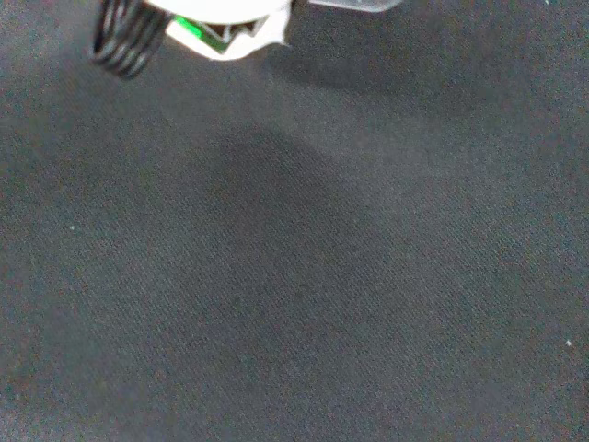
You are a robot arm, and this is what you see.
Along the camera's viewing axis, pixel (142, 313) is 13.1 cm out.
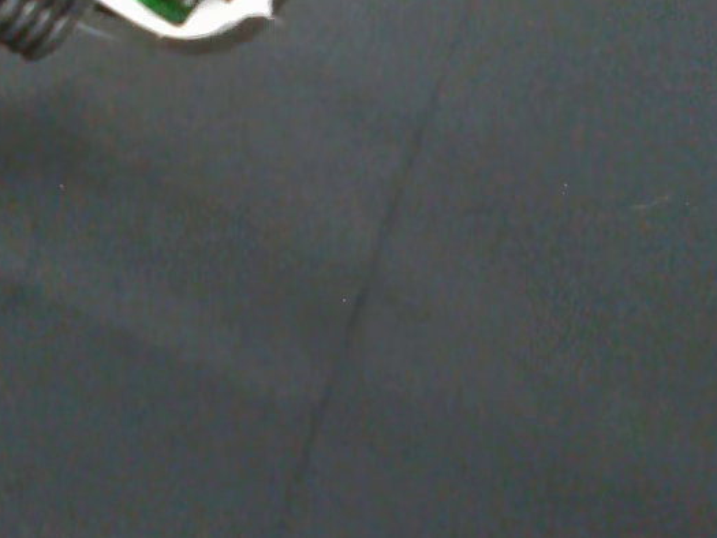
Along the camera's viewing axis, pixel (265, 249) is 33.6 cm out.
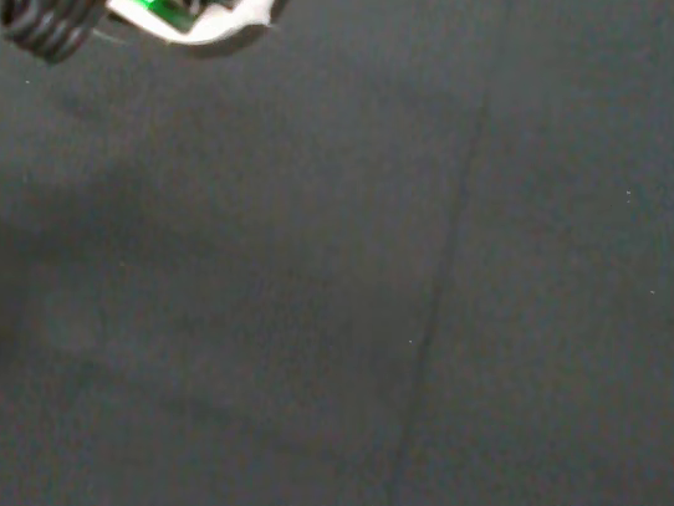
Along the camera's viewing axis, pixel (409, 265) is 31.9 cm out.
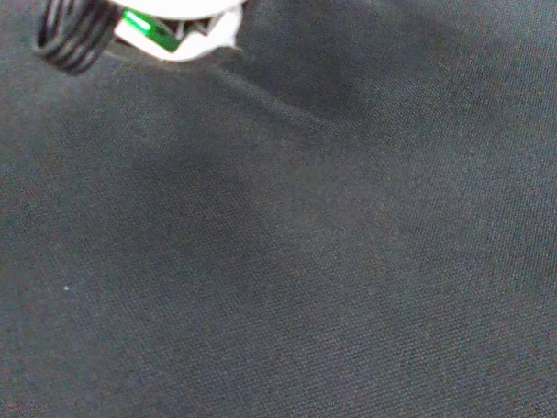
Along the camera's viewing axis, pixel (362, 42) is 15.8 cm out.
